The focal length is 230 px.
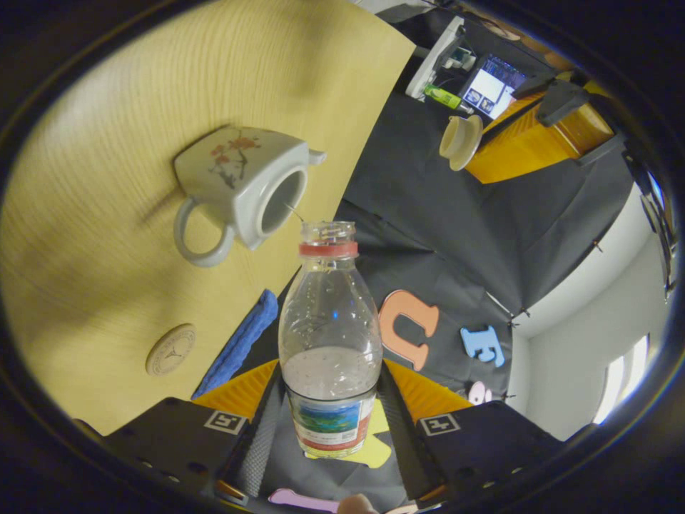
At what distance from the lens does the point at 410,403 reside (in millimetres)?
82

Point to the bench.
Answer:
[113,143]

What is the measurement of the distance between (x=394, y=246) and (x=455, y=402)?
1.054m

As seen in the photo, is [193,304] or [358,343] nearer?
[358,343]

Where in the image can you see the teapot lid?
[460, 141]

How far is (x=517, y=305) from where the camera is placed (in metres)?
1.314

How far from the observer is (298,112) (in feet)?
0.814

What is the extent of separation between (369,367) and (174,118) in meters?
0.231

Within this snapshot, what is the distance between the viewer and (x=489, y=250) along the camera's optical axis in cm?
111.2

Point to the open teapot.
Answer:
(240,189)

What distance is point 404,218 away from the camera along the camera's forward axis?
1101 millimetres

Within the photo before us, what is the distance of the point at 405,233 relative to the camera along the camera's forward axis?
115.2cm

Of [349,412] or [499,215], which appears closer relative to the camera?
[349,412]

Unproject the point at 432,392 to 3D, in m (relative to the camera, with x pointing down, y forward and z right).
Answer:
(0.076, 0.089, 0.045)

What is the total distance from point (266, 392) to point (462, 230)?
1212 millimetres

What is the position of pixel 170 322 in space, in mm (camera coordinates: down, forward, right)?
(103, 243, -241)

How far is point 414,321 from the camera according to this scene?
906 mm

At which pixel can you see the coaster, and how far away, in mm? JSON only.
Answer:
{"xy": [170, 350], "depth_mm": 264}

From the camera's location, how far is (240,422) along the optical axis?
2.29 inches

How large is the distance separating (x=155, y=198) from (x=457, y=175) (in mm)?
1141

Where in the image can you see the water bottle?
[330, 335]
